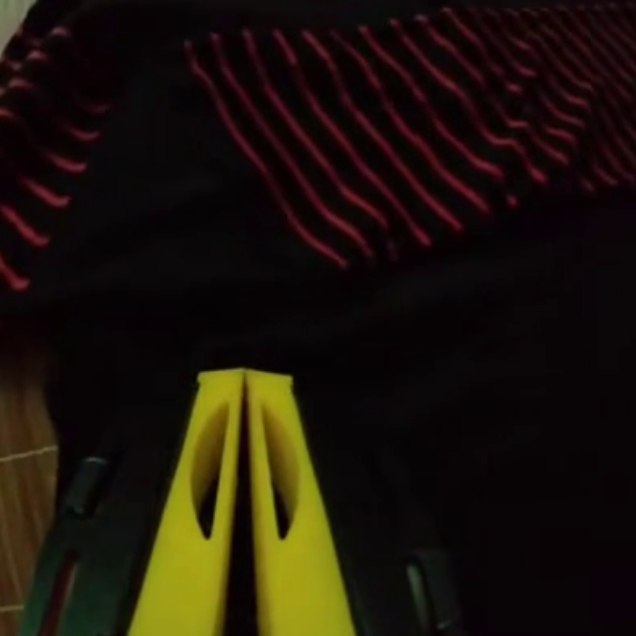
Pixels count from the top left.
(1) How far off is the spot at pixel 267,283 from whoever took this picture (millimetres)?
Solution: 225 mm.
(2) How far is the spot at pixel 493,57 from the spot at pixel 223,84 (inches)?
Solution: 7.5 in.
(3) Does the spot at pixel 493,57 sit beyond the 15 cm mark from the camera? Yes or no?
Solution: Yes.
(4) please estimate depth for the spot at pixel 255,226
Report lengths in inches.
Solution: 9.1 in.
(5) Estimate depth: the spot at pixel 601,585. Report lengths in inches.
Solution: 8.3 in.
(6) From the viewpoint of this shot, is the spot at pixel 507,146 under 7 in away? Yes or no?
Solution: No.
